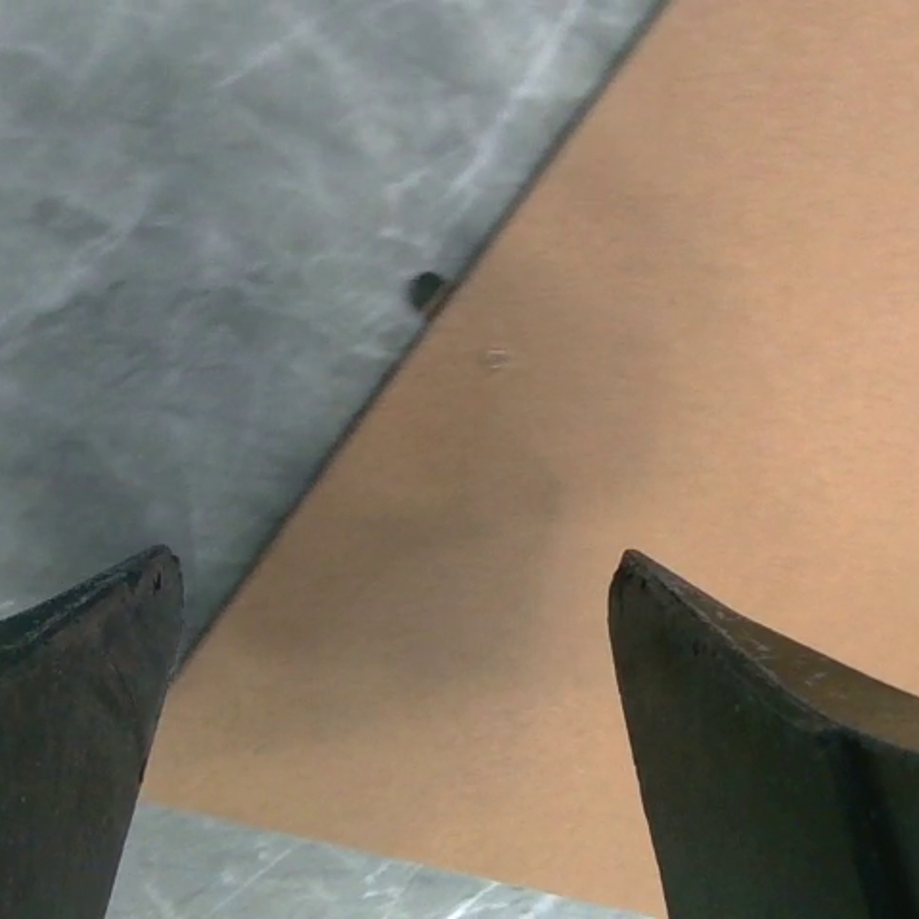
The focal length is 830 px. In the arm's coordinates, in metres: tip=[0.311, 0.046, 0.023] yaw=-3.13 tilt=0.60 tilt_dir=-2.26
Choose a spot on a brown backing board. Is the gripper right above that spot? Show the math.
Brown backing board: pixel (818, 358)
Going straight down, the gripper lands at: (361, 522)
Error right in the picture: about 0.109 m
Error up in the picture: about 0.022 m
Picture right, in the arm's axes = (cos(yaw), sin(yaw)) = (cos(-3.13), sin(-3.13)) = (-1.000, -0.012)
Picture up, in the arm's axes = (-sin(yaw), cos(yaw)) = (0.012, -1.000)
Move = error right * picture right + error up * picture up = 0.109 * (-1.000, -0.012) + 0.022 * (0.012, -1.000) = (-0.109, -0.023) m
New position = tip + move = (0.311, 0.046) + (-0.109, -0.023) = (0.202, 0.023) m
Length of the move = sqrt((-0.109)^2 + (-0.023)^2) = 0.111 m
Lined up (within 0.02 m)? 0.111 >= 0.02, so no
